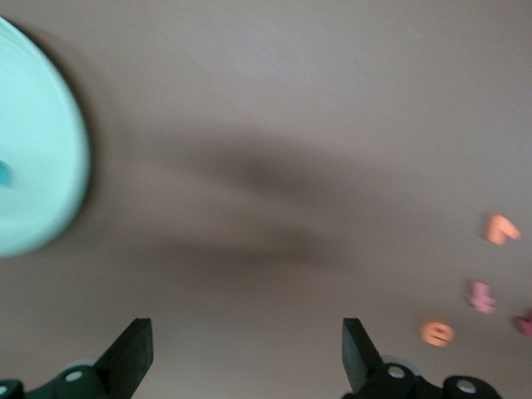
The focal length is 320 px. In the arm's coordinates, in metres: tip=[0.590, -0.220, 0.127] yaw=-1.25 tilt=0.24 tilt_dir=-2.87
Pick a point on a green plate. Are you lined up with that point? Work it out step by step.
Green plate: at (45, 160)
Spot straight below the gripper: (258, 224)
Offset right in the picture ≈ -0.176 m
Offset up in the picture ≈ 0.063 m
Picture right, in the arm's axes = (cos(yaw), sin(yaw)) = (cos(-1.25), sin(-1.25)) = (0.315, -0.949)
Picture up, in the arm's axes = (-sin(yaw), cos(yaw)) = (0.949, 0.315)
Move = offset right × picture right + offset up × picture up = -0.176 × (0.315, -0.949) + 0.063 × (0.949, 0.315) = (0.004, 0.187) m
Target = tip + move = (0.590, -0.220) + (0.004, 0.187) = (0.594, -0.033) m
Length of the move = √(0.004² + 0.187²) = 0.187 m
Lined up (within 0.02 m)? 0.187 ≥ 0.02, so no
